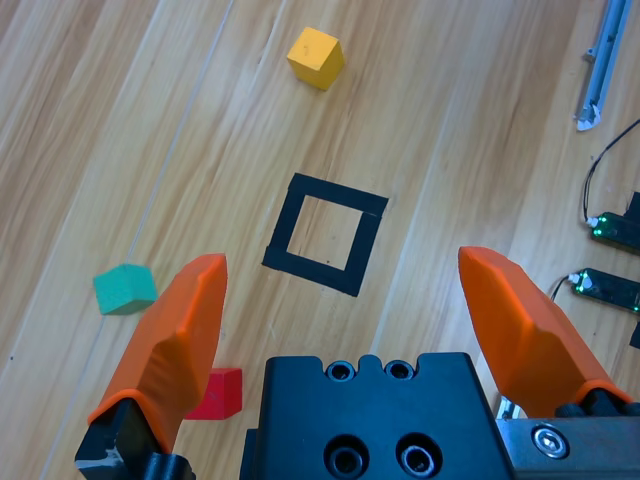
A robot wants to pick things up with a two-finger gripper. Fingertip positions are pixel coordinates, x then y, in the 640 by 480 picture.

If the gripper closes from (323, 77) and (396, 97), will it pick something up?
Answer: No

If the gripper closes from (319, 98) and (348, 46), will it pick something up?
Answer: Yes

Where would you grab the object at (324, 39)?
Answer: [[289, 90], [349, 42]]

